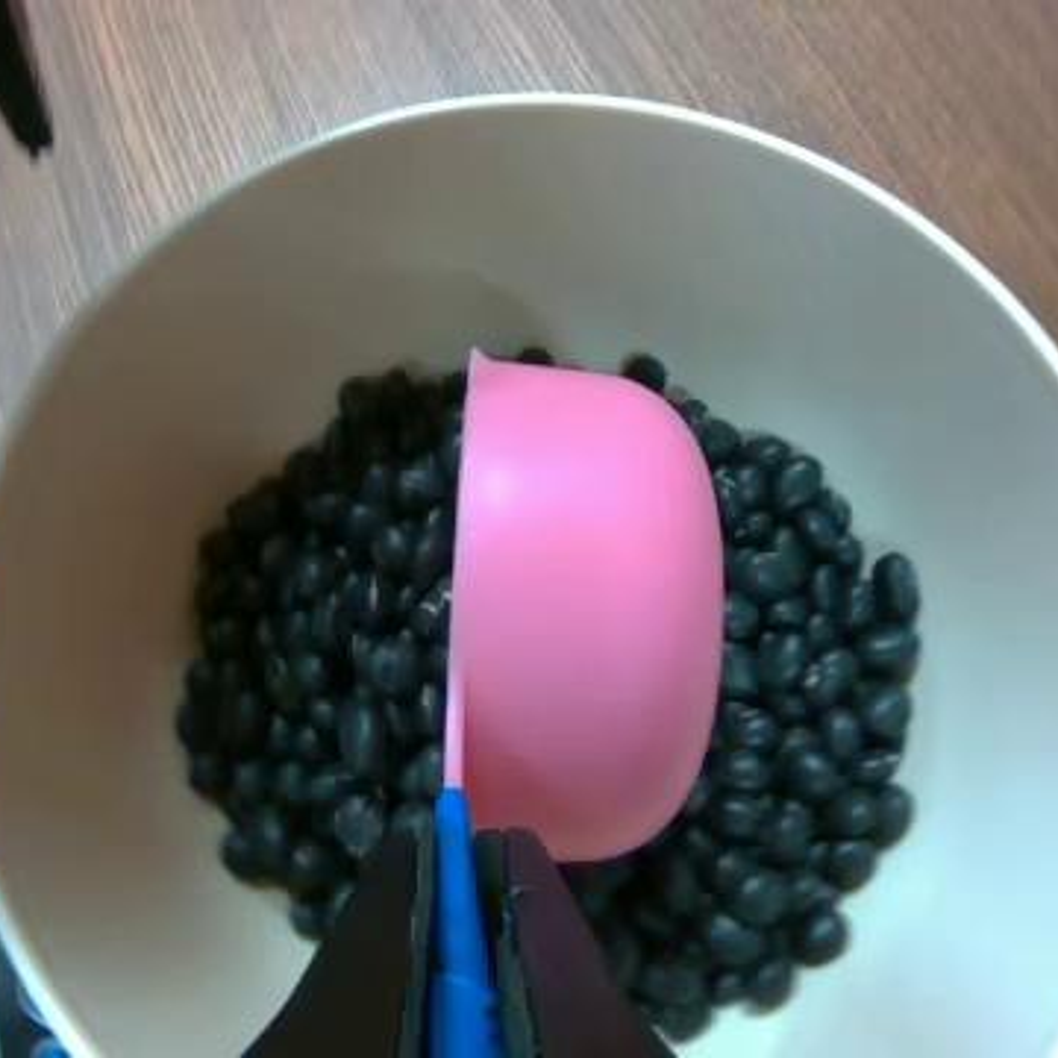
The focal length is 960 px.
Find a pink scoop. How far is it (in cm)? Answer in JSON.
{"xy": [589, 548], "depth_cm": 12.3}
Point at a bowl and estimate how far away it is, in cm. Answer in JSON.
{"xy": [583, 224], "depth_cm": 17.4}
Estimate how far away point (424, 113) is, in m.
0.15
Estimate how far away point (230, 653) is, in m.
0.18
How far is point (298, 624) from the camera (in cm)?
17.6
